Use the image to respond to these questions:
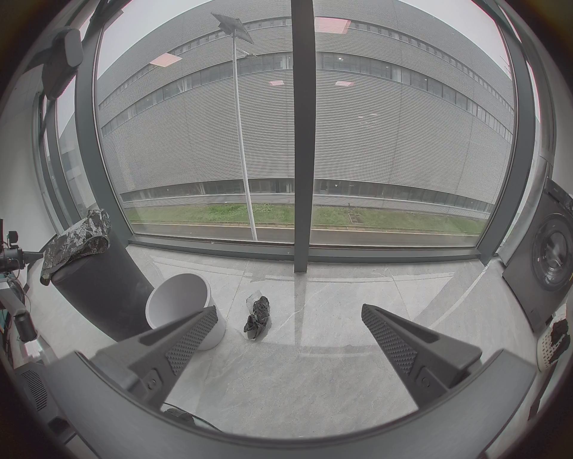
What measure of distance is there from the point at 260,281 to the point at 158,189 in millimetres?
827

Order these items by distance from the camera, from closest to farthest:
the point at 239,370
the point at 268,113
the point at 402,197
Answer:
the point at 239,370
the point at 268,113
the point at 402,197

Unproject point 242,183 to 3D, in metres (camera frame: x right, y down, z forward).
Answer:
(-0.210, -0.222, 0.706)

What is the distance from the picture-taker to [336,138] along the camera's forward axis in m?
0.563

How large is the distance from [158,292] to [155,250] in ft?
2.290

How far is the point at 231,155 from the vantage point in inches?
24.92

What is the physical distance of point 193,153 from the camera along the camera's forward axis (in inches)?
24.96

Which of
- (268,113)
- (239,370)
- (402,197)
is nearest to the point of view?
(239,370)

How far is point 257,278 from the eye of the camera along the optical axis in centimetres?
73.8

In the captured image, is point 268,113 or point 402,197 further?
point 402,197

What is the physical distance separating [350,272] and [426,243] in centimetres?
59.4

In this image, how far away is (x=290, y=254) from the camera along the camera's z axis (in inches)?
31.99

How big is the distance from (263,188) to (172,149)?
52.4 cm

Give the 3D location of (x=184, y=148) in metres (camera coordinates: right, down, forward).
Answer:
(-0.502, -0.401, 0.621)

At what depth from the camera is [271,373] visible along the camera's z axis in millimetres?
402

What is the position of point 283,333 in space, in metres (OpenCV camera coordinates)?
(-0.012, 0.392, 0.520)

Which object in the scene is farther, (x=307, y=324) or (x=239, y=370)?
(x=307, y=324)

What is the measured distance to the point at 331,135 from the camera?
0.558 m

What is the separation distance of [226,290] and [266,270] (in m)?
0.216

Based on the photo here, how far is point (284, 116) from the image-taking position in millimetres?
527

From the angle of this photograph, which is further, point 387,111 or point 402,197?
point 402,197

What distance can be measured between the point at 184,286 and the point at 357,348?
672 millimetres

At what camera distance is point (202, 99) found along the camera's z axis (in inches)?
19.39
